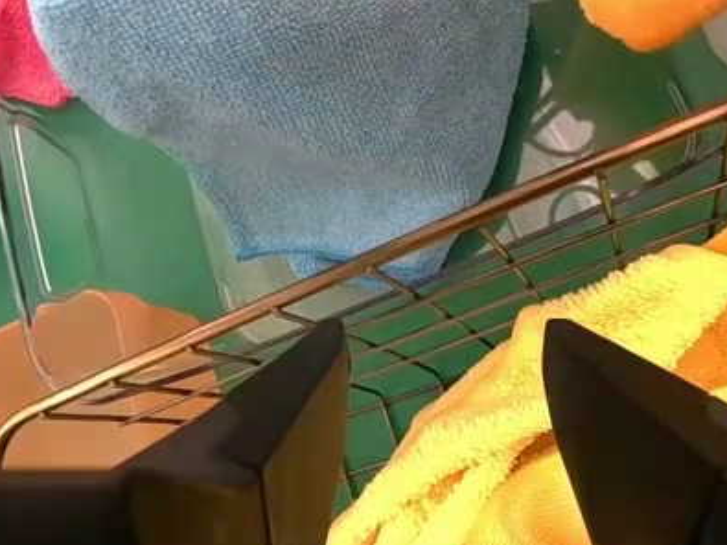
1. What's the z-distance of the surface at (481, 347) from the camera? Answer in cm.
25.2 cm.
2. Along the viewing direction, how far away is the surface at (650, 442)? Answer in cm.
7.0 cm.
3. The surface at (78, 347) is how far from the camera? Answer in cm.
27.9 cm.
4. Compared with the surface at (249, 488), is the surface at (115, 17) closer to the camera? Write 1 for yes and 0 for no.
0
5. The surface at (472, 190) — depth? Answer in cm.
24.3 cm.
